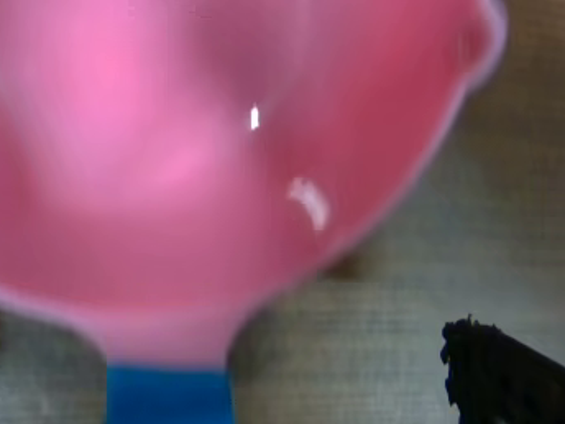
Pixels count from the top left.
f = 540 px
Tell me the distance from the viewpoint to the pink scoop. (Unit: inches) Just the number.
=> 3.6
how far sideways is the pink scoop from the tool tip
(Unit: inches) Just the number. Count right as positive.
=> -0.6
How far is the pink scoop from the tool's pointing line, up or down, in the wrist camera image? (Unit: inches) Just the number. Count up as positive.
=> 1.8
